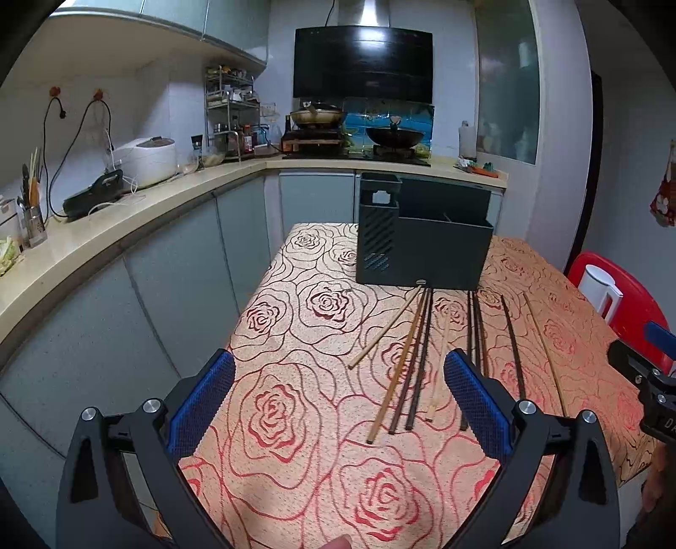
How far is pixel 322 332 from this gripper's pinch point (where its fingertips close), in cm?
18.8

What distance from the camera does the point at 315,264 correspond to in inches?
18.36

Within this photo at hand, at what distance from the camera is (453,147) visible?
1.456 metres

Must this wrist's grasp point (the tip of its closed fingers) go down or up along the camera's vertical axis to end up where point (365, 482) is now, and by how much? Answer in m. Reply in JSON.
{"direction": "down", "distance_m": 0.125}

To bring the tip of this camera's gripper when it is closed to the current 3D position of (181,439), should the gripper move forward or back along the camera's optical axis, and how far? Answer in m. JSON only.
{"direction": "back", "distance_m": 0.073}

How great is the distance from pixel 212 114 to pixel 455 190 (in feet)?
4.676

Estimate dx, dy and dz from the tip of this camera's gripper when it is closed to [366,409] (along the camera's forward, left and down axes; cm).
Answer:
(9.2, -2.8, 8.6)

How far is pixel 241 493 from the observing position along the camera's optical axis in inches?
5.63

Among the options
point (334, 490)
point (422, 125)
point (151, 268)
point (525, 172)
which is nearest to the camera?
point (334, 490)

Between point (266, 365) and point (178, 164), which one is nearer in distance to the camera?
point (266, 365)

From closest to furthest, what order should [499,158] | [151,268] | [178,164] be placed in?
[151,268]
[178,164]
[499,158]

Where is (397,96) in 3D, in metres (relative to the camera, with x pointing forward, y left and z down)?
(1.251, -0.360, -1.104)

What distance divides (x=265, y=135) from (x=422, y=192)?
143.9cm

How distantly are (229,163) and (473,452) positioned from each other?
149.3 cm

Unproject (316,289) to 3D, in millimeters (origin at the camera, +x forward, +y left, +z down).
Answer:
(397, 32, 14)

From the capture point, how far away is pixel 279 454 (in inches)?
7.06

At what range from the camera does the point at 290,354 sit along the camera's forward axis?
282 millimetres

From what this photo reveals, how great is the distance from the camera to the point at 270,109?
1452 millimetres

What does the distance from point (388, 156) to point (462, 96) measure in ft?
2.488

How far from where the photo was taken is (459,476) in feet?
0.503

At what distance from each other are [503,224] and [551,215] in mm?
288

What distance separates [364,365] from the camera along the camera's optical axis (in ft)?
0.885

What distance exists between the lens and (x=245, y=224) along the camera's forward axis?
1.070 m

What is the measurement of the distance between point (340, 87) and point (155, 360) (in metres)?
1.632

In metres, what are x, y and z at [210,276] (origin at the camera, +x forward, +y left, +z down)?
(0.827, 0.439, -0.012)

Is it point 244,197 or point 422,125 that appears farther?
point 422,125

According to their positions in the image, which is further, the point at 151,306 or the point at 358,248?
the point at 151,306
